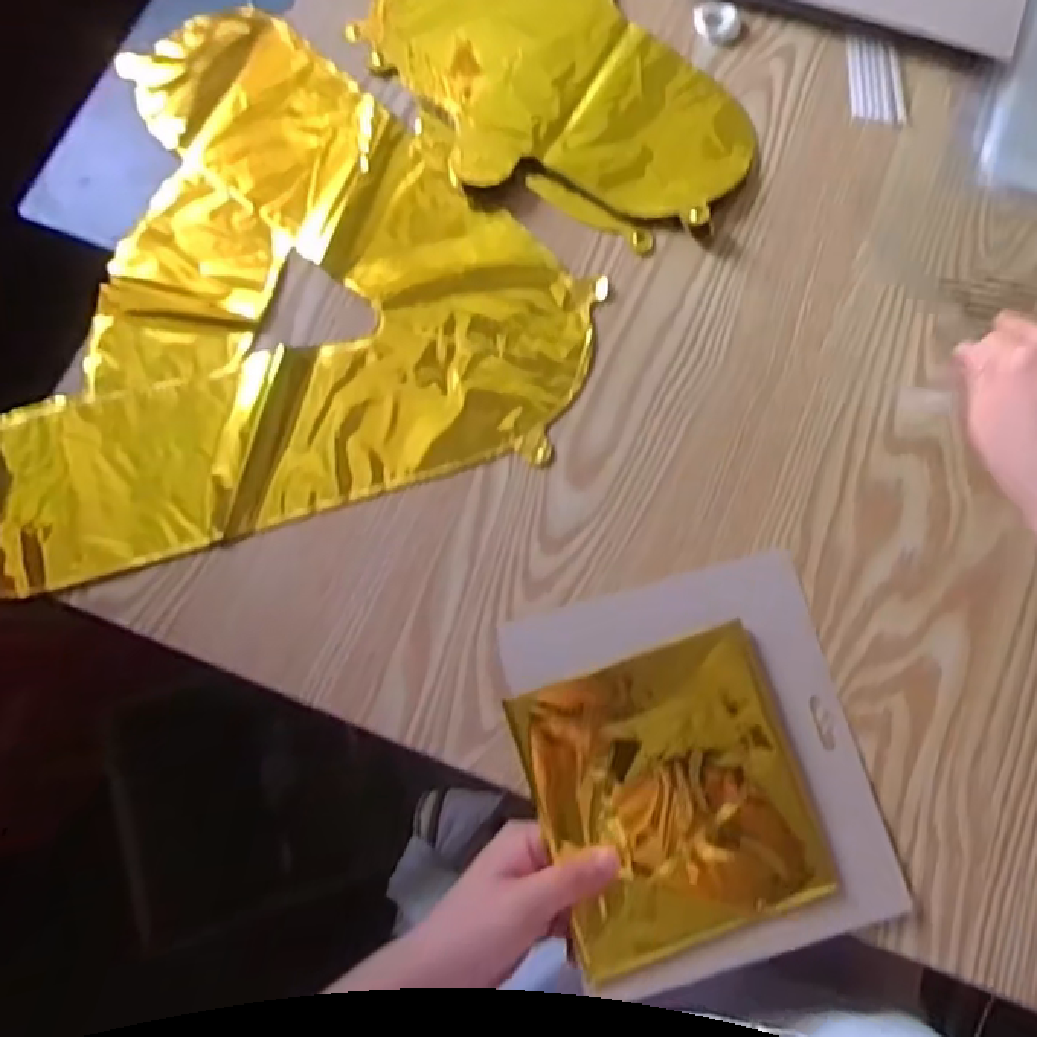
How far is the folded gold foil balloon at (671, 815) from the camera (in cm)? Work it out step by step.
Opposite edges: (618, 661), (716, 939)
True span ≈ 15.1 cm
Span in pixels = √((716 - 618)² + (939 - 661)²) = 295 px
Focal length ≈ 870 px
Distance from the camera = focal length · true span / span in pixels = 870 · 15.1 / 295 = 44.5 cm
